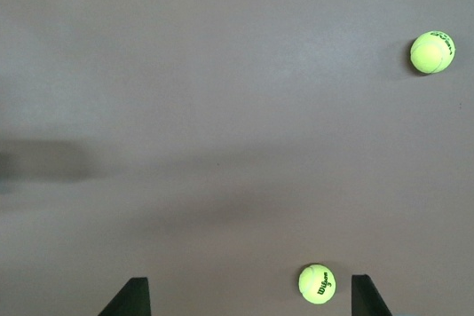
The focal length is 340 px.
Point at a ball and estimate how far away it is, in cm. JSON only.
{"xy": [432, 52], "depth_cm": 53.9}
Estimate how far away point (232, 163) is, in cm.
63.3
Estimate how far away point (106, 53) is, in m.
0.601
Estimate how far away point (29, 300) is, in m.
0.690
